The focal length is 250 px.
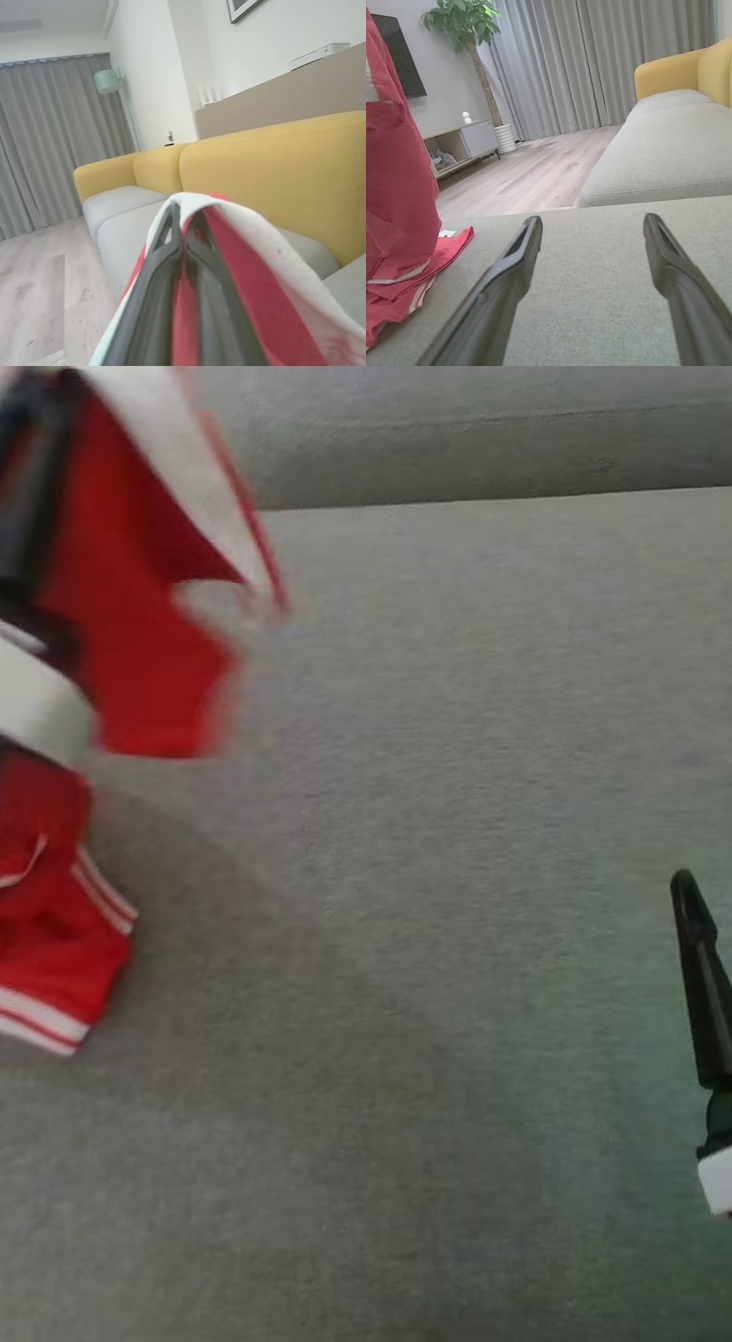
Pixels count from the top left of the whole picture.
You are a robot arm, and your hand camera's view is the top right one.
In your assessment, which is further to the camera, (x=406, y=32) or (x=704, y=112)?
(x=406, y=32)

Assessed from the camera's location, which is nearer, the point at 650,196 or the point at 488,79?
the point at 650,196

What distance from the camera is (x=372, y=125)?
226 mm

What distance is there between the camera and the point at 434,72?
3030mm

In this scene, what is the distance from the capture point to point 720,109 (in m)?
1.048

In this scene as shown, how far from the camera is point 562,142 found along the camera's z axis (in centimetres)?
326.3

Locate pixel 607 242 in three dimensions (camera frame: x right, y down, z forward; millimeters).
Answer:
(75, 77, 312)

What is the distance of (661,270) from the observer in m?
0.076

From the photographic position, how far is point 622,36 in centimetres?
318.4

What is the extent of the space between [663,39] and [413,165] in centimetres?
358.0

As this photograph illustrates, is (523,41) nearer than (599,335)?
No

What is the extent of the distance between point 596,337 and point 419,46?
3.394m

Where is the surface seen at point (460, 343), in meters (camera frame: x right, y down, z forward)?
(-0.021, 0.038, 0.060)

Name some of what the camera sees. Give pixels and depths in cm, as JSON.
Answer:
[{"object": "low cabinet", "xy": [467, 139], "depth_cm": 280.7}, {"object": "dark television", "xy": [403, 61], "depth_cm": 262.9}, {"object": "potted plant", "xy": [467, 25], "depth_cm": 311.6}]

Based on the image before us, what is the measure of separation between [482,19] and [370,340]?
3431mm

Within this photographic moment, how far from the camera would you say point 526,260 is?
85 mm

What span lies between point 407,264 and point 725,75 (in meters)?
1.631

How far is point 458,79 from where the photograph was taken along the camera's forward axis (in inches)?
130.25
